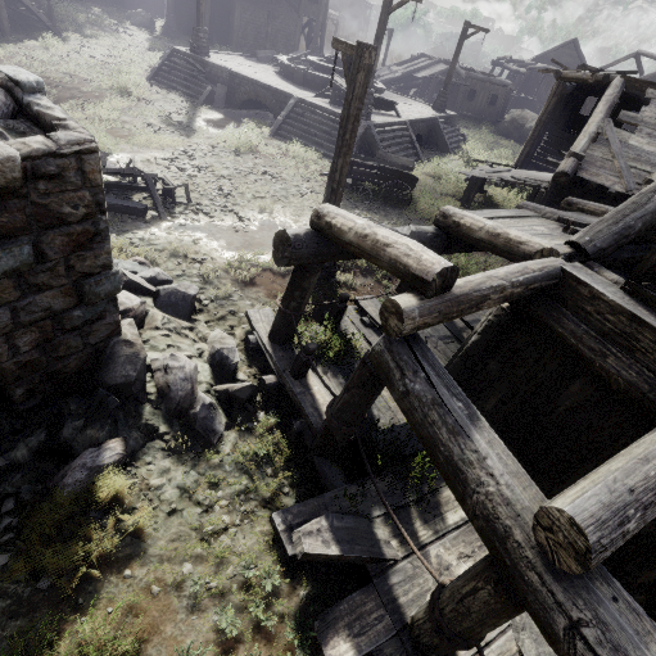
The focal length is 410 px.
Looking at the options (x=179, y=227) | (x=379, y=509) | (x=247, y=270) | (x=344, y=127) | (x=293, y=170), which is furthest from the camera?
(x=293, y=170)

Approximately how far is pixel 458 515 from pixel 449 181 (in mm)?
15017

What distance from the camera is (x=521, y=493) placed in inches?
123

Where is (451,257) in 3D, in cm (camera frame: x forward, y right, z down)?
(1209, 373, -215)

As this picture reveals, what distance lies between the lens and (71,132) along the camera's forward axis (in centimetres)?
388

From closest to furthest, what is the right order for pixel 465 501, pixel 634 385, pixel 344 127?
pixel 465 501 → pixel 634 385 → pixel 344 127

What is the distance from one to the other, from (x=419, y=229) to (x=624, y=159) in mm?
11440

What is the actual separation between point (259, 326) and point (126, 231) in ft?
14.8

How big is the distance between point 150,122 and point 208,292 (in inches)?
437

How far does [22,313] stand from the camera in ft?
14.0

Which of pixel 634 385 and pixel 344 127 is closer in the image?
pixel 634 385

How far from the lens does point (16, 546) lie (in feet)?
14.1

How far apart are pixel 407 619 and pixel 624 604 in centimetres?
238

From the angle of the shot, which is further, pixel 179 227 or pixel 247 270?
pixel 179 227

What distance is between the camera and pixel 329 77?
2017cm

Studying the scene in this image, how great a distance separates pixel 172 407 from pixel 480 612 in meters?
4.23

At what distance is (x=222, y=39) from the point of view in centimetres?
3673

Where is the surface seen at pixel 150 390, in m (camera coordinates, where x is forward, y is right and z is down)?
(5.72, -2.36, 0.82)

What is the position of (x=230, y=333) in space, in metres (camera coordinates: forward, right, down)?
(7.68, -1.77, 0.07)

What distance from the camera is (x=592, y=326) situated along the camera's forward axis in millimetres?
4430

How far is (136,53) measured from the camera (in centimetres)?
2522

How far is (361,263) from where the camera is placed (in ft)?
34.3

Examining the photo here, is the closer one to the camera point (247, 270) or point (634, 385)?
point (634, 385)
